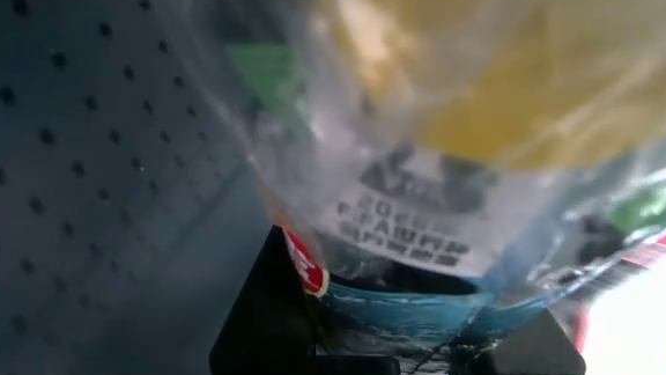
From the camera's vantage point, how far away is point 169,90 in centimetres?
22.1

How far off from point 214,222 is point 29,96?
157 mm

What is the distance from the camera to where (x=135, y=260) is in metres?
0.257

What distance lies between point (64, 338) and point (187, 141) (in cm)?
14.0

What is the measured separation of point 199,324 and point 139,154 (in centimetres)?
12.0

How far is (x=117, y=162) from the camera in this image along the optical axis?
0.210m

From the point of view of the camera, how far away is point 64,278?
0.211 metres

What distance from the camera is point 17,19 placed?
0.144m

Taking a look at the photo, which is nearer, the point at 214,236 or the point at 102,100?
the point at 102,100

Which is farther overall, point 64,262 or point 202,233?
point 202,233

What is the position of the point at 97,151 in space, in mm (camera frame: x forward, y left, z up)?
(196, 120, 19)

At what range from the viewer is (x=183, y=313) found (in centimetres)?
25.8

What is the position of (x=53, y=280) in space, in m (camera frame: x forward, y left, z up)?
(0.205, 0.151, -0.050)

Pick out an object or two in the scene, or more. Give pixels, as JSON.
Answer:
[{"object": "can", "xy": [436, 157]}]

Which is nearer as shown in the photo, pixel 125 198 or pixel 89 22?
pixel 89 22

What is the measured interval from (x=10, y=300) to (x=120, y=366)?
8.3cm

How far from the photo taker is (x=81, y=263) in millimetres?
217

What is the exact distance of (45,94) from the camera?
0.162 meters
